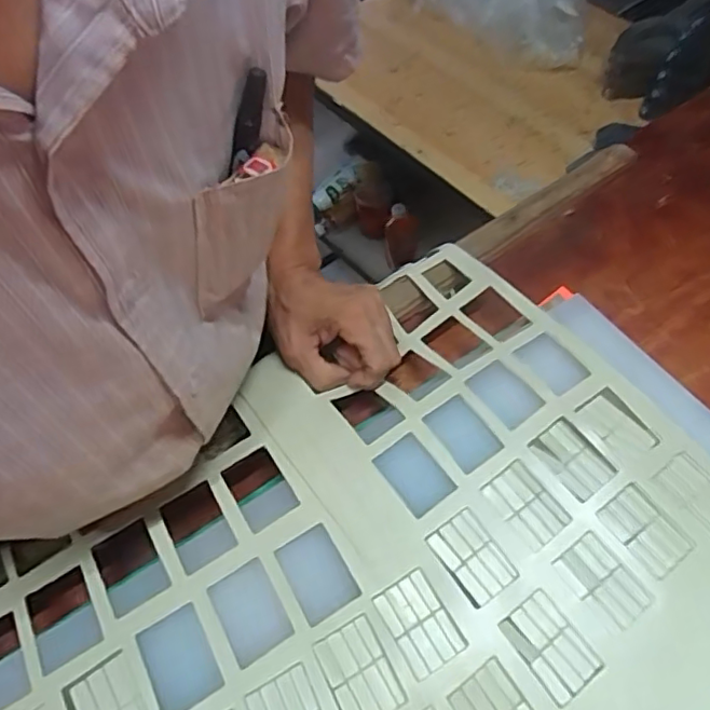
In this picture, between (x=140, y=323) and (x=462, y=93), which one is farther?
(x=462, y=93)

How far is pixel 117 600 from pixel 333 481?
152mm

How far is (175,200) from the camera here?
300mm

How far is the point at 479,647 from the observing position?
1.281ft

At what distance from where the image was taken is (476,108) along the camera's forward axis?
1.10 m

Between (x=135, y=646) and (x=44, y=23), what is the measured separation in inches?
13.82

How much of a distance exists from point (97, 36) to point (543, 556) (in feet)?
1.24

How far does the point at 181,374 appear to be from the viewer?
362mm

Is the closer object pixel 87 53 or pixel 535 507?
pixel 87 53

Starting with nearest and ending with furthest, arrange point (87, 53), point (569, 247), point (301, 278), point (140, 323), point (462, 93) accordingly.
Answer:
1. point (87, 53)
2. point (140, 323)
3. point (301, 278)
4. point (569, 247)
5. point (462, 93)

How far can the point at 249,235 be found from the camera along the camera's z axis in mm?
371

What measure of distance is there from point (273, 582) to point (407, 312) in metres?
0.26

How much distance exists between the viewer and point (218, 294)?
396 mm

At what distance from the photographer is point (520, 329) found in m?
0.53

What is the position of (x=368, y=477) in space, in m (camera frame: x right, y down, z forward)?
(0.011, 0.086, 0.455)

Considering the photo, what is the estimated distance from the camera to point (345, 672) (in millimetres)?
392

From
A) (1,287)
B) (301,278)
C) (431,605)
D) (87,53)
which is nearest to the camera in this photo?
(87,53)

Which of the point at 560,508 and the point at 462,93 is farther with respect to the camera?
the point at 462,93

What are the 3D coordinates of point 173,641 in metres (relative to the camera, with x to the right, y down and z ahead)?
(-0.109, 0.173, 0.410)

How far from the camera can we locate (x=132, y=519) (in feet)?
1.48

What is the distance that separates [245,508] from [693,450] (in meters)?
0.32

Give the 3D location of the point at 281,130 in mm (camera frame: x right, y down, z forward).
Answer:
(-43, -131, 360)

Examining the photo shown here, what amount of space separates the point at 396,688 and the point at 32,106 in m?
0.35
